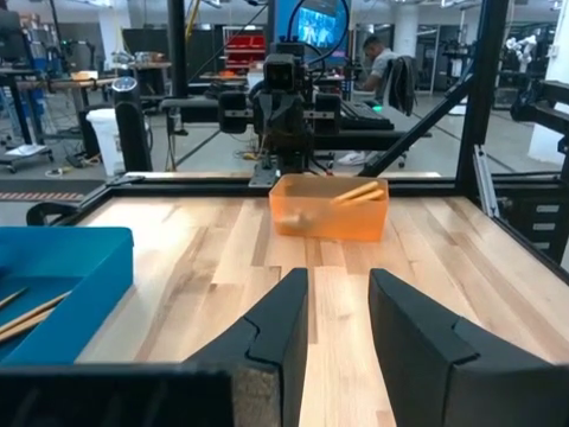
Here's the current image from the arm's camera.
The camera's distance to the point at x=406, y=361 comes out to 7.6 centimetres.
Between the point at x=299, y=341 and the point at x=292, y=68, the nearer to the camera turns out to be the point at x=299, y=341.
The point at x=292, y=68 lies at a distance from the point at x=101, y=129 of about 340.1 centimetres.
For the point at x=440, y=294 versus the point at x=264, y=314, the deeper object is the point at x=440, y=294.
